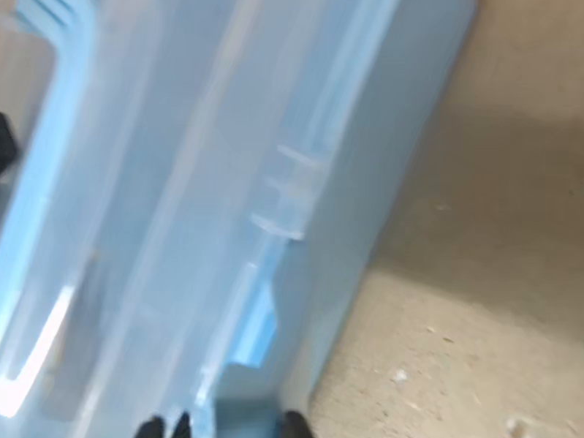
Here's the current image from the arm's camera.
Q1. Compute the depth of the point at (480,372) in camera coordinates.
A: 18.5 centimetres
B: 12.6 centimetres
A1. A

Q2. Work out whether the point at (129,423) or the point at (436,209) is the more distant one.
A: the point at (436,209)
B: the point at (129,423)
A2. A

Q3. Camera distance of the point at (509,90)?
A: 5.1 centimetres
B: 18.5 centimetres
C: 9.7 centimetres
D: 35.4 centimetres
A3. B

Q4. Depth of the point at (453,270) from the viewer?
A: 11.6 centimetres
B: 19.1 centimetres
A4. B

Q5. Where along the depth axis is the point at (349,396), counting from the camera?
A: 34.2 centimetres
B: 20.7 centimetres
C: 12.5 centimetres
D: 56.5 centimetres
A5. B

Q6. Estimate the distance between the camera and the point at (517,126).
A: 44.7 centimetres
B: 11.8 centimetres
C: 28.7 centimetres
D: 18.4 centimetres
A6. D

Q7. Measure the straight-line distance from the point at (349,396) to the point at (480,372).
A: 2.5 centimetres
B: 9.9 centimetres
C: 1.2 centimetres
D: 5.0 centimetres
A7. D

